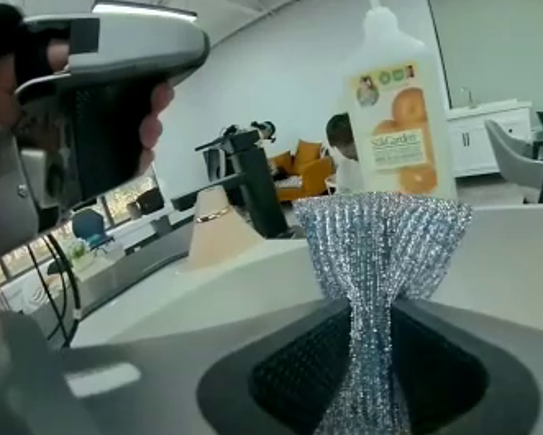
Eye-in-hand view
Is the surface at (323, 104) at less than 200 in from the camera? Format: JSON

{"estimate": true}

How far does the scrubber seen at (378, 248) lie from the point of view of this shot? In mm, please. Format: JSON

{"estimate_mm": 96}

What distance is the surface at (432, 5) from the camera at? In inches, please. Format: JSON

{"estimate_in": 67.0}

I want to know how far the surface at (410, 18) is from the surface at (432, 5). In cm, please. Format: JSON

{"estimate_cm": 30.9}

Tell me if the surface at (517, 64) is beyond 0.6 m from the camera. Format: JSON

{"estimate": true}

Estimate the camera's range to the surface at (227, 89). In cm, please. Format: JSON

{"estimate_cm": 378.4}

